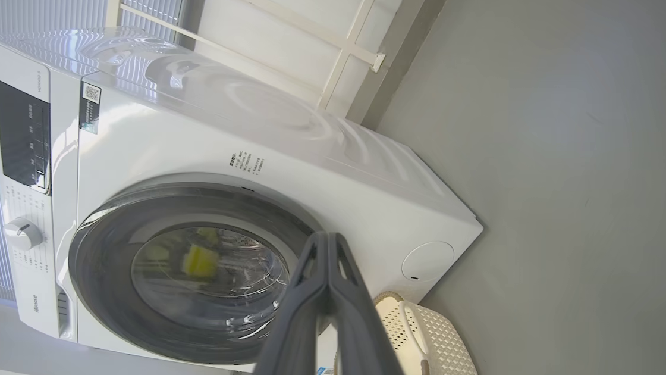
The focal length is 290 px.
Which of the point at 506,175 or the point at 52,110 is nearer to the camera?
the point at 52,110

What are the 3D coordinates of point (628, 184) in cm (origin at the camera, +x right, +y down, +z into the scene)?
(36.7, -0.4, 36.4)

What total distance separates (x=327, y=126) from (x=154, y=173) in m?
0.324

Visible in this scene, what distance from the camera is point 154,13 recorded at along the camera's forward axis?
3.035 ft

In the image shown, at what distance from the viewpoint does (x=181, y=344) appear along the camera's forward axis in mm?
573

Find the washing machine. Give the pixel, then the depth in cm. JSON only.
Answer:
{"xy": [295, 158], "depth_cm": 41.1}

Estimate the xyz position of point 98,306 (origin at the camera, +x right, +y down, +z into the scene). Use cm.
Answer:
(-40.6, 20.7, 46.9)

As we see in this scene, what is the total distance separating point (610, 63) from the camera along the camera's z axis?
0.424 metres

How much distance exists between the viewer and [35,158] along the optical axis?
36.6 cm

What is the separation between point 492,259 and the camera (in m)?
0.515

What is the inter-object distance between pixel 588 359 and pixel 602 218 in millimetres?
175

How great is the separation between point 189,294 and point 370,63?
94.4 centimetres

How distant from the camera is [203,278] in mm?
549

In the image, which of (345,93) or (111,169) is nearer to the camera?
(111,169)

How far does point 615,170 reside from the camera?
38.2 cm

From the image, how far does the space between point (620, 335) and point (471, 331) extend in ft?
0.723

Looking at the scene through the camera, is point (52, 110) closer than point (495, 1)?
Yes

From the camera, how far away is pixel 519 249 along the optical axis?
47.6 cm
